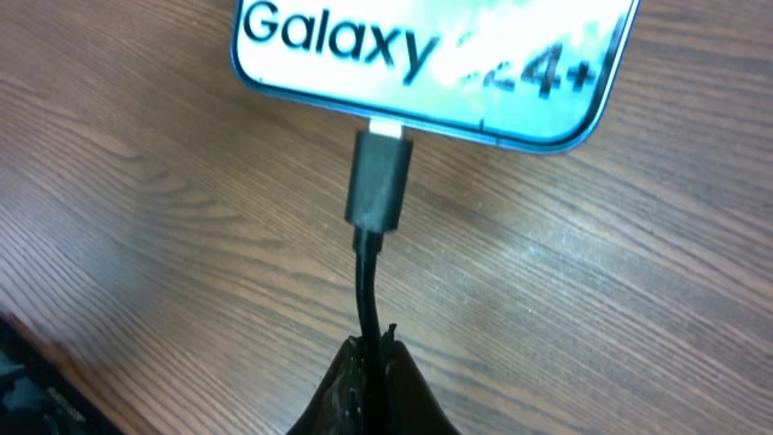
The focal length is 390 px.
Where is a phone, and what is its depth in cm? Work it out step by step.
Pixel: (487, 71)
Edge pixels: (239, 76), (614, 76)
Span in pixels = 614 - 239 = 375 px
True span ~ 7.2 cm
Distance = focal length * true span / span in pixels = 390 * 7.2 / 375 = 7.5 cm
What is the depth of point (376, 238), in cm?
8.5
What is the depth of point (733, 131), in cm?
25.2
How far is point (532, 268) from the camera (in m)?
0.27
